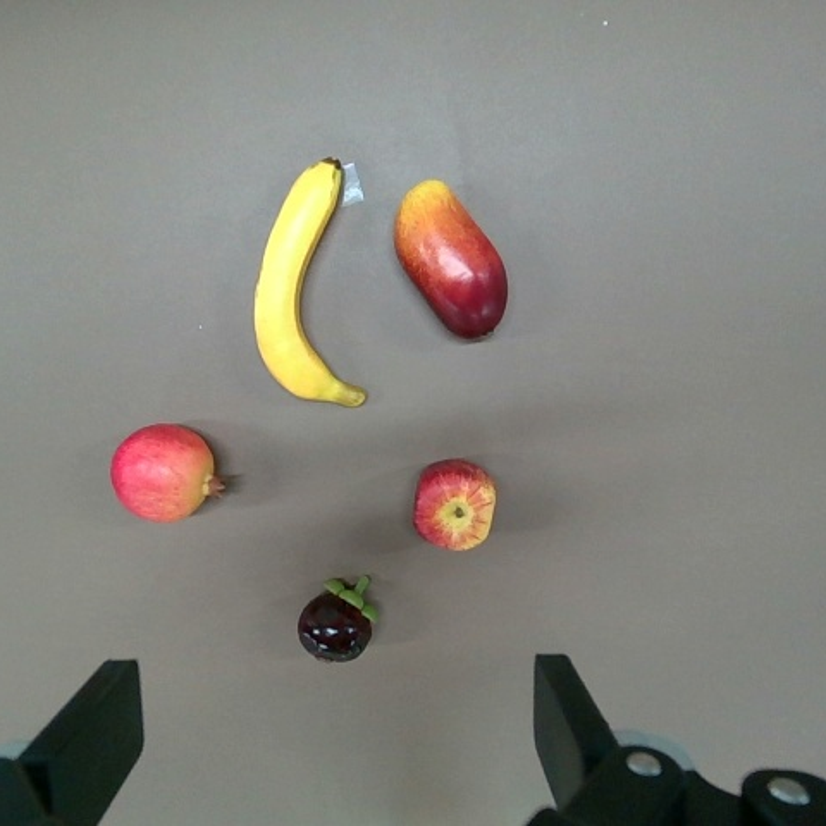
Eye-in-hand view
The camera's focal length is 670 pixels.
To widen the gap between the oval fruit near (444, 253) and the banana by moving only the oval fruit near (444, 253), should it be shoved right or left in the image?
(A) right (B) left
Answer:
A
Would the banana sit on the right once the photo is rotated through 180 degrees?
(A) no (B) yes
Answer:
B
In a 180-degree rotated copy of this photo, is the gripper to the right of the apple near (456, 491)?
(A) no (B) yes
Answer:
B
